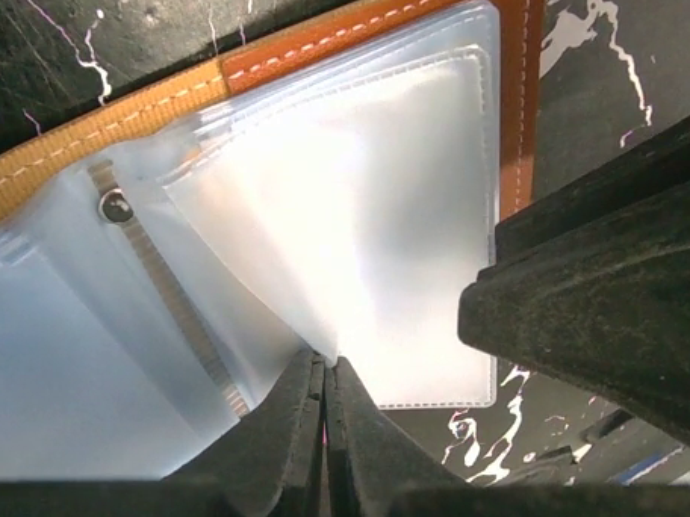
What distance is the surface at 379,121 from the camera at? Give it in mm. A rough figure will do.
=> 118
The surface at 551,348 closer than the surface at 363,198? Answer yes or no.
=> yes
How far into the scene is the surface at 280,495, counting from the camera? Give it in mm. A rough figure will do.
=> 69
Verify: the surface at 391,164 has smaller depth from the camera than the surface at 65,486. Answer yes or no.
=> no
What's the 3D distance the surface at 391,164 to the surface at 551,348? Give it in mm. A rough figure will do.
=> 45
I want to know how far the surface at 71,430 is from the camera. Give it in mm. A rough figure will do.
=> 116
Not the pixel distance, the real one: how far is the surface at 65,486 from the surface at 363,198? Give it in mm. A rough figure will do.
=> 98
